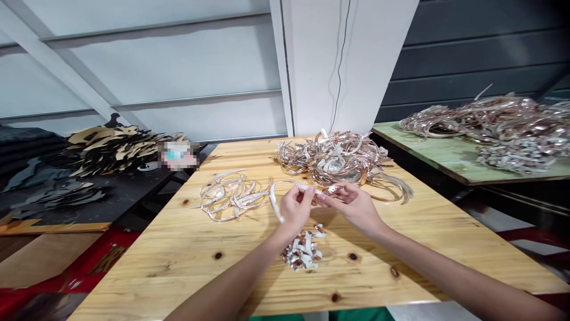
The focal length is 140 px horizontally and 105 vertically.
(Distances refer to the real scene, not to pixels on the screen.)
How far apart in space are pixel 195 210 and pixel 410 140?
2.925 feet

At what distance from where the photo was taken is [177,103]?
0.742 m

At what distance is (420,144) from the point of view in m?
0.585

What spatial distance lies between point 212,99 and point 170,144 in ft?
1.206

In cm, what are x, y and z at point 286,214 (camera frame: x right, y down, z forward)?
(0.0, 13.9, 27.0)

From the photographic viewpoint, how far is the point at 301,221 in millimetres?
265

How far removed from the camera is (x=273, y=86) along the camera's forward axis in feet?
2.126

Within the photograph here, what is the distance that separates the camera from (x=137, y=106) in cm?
71.7

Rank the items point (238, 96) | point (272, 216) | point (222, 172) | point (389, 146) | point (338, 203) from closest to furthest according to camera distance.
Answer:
point (338, 203), point (272, 216), point (222, 172), point (238, 96), point (389, 146)

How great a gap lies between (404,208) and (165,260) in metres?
0.552

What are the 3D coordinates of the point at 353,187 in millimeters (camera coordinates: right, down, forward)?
(135, 71, 283)

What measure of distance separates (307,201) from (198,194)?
1.212 ft

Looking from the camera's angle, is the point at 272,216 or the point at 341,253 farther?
the point at 272,216

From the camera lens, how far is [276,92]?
679mm

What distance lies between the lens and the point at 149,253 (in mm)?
305

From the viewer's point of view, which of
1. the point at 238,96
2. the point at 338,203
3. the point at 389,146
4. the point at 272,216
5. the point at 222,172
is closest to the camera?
the point at 338,203

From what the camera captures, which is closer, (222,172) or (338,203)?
(338,203)

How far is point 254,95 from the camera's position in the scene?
2.320 ft

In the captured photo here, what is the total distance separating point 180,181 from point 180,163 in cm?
35.1

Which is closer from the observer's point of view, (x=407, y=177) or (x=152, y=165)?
(x=407, y=177)

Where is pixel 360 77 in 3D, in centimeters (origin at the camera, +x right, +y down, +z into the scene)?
(32.0, -47.9, 60.4)

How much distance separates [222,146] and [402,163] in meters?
0.998

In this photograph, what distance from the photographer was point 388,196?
1.268ft
